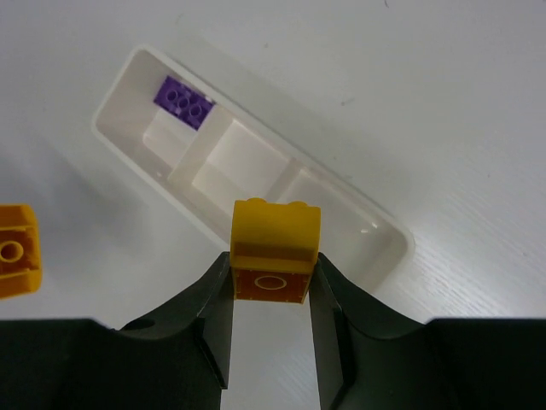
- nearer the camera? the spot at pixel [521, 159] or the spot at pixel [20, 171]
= spot at pixel [521, 159]
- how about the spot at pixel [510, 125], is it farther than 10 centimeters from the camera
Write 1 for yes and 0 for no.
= 1
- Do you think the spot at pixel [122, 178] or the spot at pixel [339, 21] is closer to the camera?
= spot at pixel [339, 21]
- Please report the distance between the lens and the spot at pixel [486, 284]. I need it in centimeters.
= 26.3
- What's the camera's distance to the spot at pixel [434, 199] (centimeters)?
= 27.7
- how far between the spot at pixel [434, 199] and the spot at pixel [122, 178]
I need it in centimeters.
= 31.8
